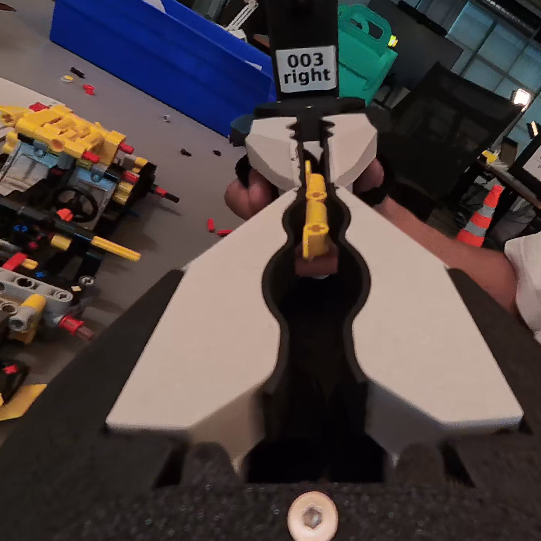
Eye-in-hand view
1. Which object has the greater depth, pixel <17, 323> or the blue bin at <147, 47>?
the blue bin at <147, 47>
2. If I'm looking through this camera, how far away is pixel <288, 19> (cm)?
24.5 cm
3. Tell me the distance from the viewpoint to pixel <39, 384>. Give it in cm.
19.8 cm
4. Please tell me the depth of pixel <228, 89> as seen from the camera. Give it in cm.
52.9 cm
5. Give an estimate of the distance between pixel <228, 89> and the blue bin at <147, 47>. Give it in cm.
11.0 cm
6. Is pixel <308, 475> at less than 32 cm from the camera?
yes
